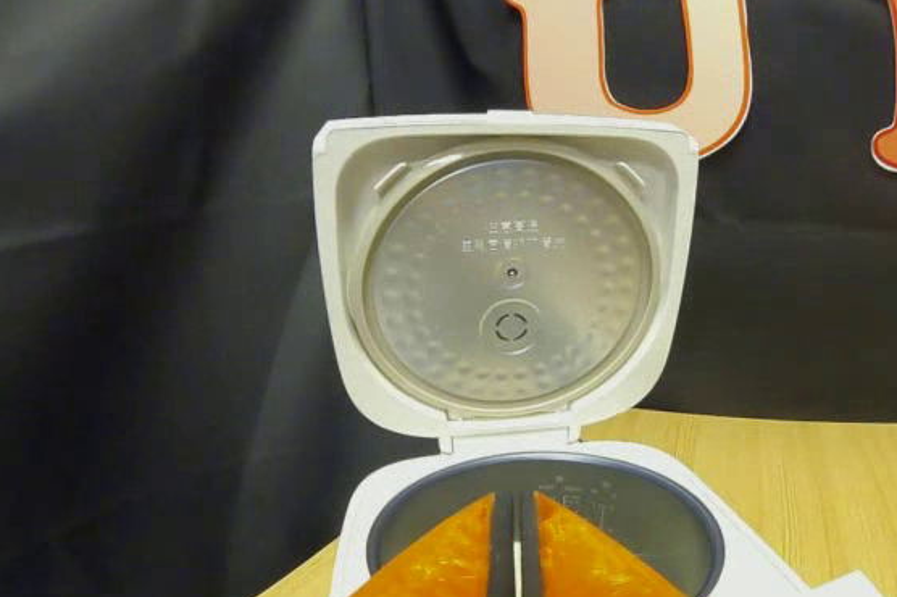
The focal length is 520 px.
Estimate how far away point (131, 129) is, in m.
0.482
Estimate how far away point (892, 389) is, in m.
0.522
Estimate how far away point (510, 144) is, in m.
0.298
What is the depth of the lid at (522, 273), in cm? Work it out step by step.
Actual size ≈ 23.7 cm
Opposite edges: (323, 281), (685, 267)
Size in the image = √((685 - 323)² + (281 - 267)²) = 362 px
Depth = focal length · actual size / size in the image = 520 · 23.7 / 362 = 34.0 cm
